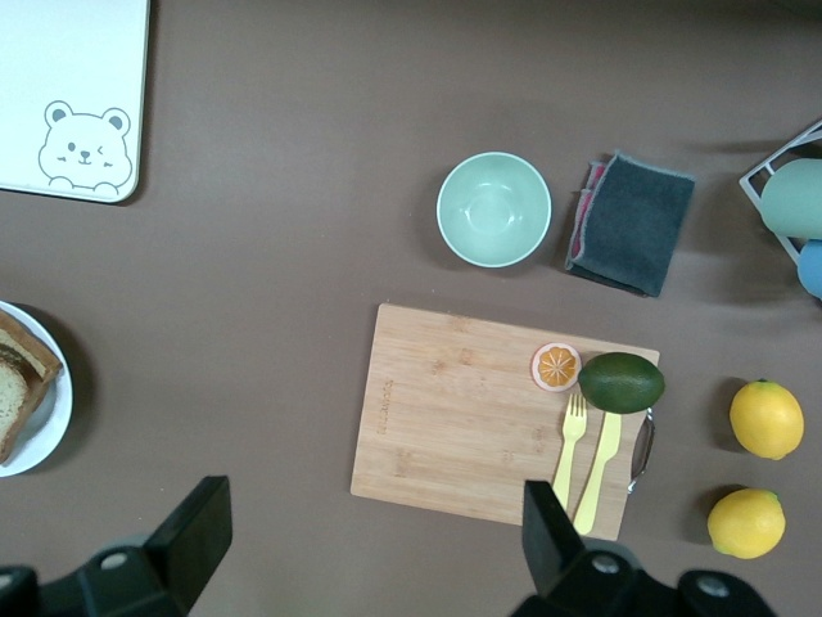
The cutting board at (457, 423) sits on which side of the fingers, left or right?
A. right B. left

A

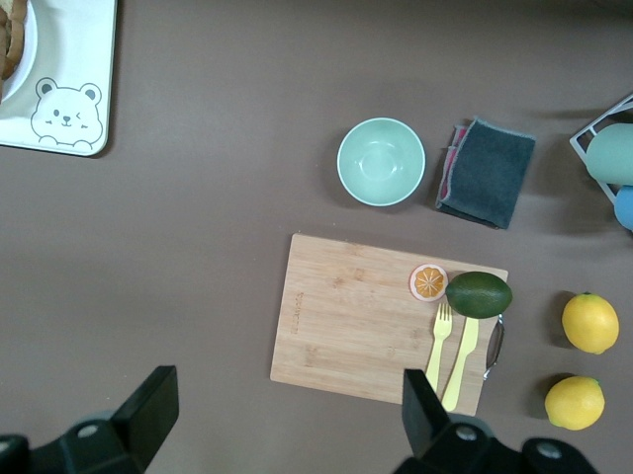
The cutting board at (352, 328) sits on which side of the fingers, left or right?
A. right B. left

A

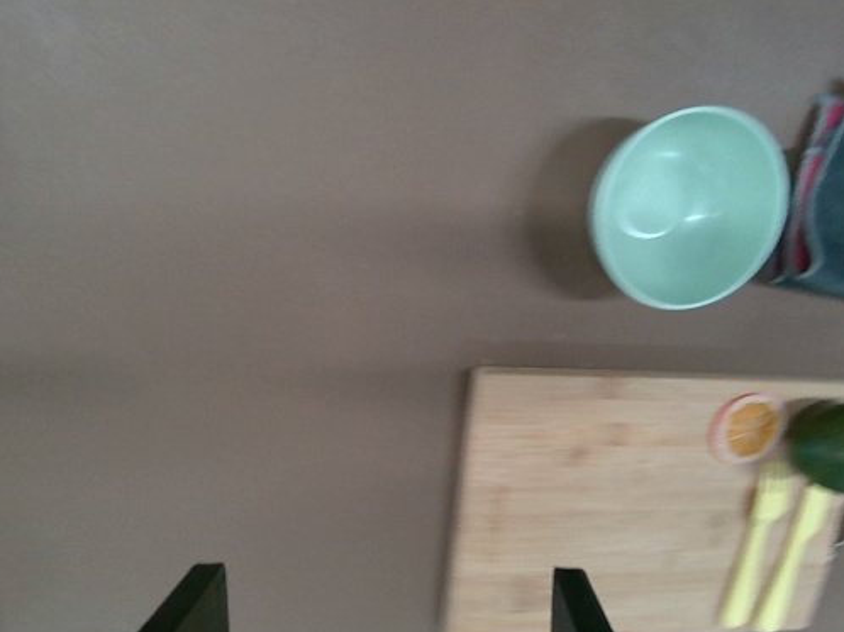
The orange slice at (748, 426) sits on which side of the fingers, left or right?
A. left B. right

B

